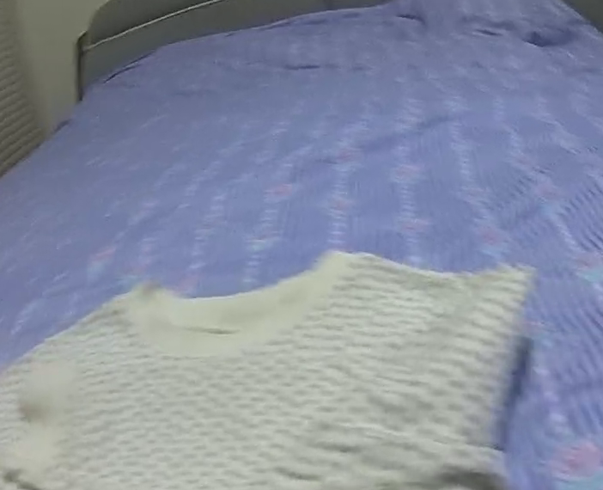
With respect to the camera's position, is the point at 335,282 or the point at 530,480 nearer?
the point at 530,480

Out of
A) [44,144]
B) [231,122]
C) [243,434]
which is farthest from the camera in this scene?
[44,144]

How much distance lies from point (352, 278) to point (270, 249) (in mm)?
90

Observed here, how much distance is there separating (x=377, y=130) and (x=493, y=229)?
230 millimetres

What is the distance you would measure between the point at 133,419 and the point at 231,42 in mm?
1412

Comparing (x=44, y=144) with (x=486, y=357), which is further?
(x=44, y=144)

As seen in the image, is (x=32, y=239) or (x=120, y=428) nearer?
(x=120, y=428)

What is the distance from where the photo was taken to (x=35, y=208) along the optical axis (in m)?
0.710

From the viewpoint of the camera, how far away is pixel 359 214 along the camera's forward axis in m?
0.400

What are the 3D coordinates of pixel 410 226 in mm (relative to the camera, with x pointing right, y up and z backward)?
(75, 14, -371)

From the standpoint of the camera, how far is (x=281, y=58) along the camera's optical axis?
4.064ft

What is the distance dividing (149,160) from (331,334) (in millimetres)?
522

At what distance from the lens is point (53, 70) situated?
2.181 m

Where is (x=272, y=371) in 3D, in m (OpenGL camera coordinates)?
(-0.015, -0.061, -0.258)

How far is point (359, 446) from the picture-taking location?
19.3 centimetres

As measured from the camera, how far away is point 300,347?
10.51 inches

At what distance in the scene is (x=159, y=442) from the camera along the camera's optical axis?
0.237m

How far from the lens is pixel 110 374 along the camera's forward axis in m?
0.289

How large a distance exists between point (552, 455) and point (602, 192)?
0.251 meters

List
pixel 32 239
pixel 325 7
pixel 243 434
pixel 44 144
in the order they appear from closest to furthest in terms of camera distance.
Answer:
1. pixel 243 434
2. pixel 32 239
3. pixel 44 144
4. pixel 325 7

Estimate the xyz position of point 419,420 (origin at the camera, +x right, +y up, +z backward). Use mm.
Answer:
(44, -67, -190)

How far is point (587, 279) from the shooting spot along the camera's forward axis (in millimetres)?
275

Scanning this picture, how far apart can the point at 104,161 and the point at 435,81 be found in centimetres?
50.8
